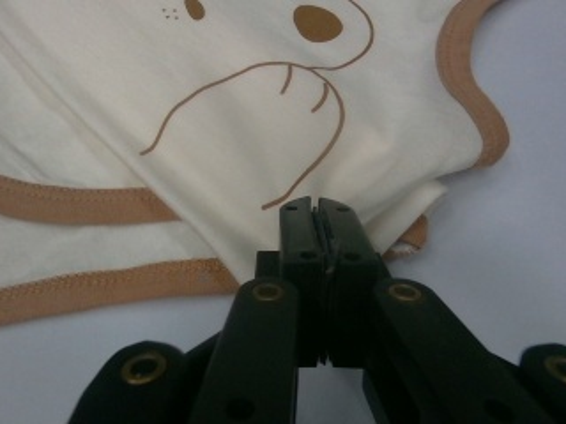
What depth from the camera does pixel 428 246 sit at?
0.10m

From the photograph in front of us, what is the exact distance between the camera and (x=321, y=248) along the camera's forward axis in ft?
0.27

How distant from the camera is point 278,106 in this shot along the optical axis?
120mm

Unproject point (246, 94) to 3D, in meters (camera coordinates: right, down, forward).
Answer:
(-0.012, -0.038, 0.123)

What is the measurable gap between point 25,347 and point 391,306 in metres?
0.10

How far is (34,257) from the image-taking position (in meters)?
0.11

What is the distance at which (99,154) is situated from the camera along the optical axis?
0.11m

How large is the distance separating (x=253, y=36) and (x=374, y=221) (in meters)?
0.09

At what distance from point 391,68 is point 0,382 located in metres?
0.15

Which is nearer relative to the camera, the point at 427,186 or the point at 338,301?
the point at 338,301

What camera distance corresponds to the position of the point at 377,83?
0.427 feet

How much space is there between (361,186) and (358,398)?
52mm

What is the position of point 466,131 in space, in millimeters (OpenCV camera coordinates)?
(53, -23, 111)

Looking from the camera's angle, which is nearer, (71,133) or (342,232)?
(342,232)

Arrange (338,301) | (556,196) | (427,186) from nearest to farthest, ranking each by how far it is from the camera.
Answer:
1. (338,301)
2. (427,186)
3. (556,196)

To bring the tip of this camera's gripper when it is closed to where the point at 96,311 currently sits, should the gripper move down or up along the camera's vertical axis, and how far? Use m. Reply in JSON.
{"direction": "down", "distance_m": 0.022}

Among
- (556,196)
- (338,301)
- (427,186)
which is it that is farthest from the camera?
(556,196)

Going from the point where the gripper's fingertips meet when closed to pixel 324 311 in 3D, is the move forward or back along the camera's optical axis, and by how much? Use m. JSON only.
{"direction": "back", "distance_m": 0.034}

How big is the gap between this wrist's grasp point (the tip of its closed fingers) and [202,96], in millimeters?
55

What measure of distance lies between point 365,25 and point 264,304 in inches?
5.20

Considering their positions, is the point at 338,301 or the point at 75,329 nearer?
the point at 338,301

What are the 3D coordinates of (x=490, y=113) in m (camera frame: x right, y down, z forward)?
(0.069, -0.033, 0.128)

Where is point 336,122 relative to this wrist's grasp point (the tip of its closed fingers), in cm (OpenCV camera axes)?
(1.0, -3.3, 0.3)

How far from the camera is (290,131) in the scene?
0.11m

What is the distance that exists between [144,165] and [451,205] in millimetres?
90

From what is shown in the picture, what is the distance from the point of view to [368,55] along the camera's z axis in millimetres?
146

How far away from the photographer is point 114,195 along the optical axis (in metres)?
0.10
